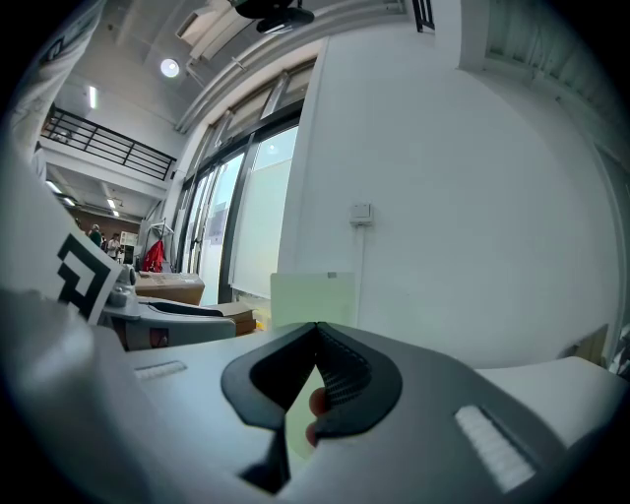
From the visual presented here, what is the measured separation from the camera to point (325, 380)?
0.088 meters

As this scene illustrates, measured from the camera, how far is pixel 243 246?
1335 mm

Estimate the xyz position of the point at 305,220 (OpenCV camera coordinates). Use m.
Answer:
(-0.050, -0.134, 0.666)

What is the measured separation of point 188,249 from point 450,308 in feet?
10.101

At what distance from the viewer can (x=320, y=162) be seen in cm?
67.4

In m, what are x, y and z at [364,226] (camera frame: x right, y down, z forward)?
(0.183, -0.090, 0.550)

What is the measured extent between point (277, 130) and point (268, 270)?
1.539m

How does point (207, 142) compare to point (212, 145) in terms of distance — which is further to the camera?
point (207, 142)

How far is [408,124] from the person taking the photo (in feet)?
1.633

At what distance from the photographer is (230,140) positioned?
1732 mm

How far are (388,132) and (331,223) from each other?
0.514m

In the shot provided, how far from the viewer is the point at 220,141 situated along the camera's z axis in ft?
6.395

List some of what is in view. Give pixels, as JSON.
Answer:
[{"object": "white wall", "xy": [472, 198]}, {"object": "pale green sheet", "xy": [313, 294]}]

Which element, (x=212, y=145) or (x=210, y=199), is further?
(x=212, y=145)

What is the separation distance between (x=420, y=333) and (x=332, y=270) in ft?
1.308

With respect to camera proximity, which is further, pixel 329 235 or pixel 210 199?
pixel 210 199

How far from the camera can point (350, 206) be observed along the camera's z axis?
556 millimetres

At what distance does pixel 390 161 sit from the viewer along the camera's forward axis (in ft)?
1.731
